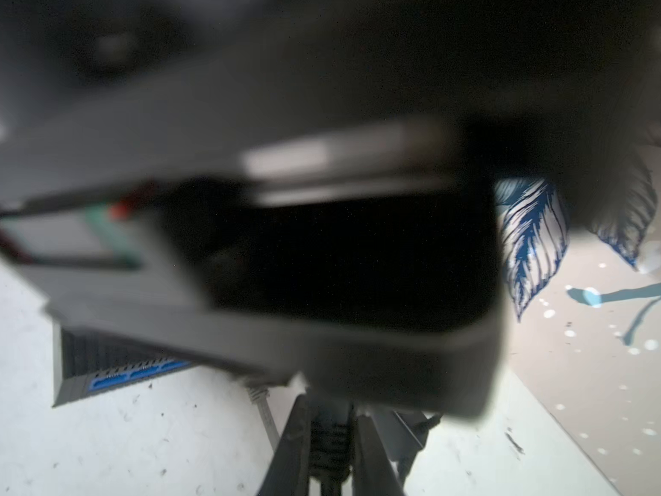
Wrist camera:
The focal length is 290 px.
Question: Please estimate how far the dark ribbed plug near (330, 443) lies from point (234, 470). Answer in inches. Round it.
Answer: 4 in.

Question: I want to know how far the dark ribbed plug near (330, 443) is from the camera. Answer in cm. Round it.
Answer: 8 cm.

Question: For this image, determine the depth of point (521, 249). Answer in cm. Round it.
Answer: 46 cm.

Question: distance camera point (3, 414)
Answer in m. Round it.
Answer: 0.12 m.

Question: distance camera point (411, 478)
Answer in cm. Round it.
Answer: 23 cm.

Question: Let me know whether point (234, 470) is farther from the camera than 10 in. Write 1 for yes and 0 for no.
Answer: 0

